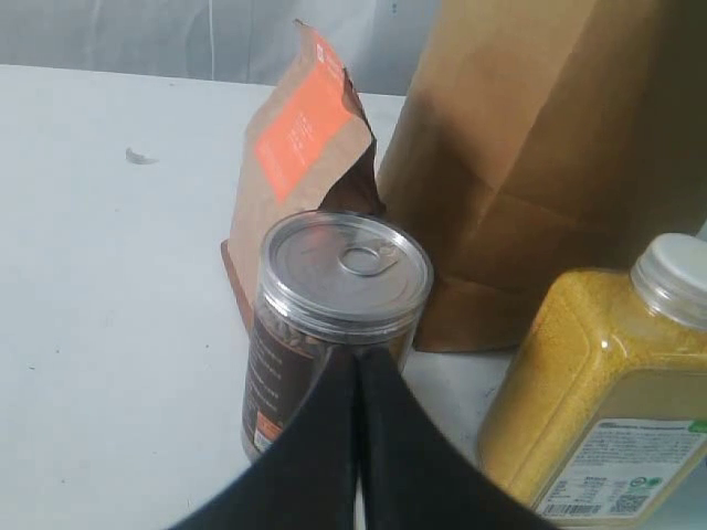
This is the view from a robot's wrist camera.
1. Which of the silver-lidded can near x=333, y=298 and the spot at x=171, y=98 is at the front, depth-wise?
the silver-lidded can near x=333, y=298
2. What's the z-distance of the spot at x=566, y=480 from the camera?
24.3 cm
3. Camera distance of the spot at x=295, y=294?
20.6 cm
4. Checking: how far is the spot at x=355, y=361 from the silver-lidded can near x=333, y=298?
10.3 cm
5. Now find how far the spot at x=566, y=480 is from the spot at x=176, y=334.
22.6 cm
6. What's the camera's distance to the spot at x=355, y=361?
10.7 cm
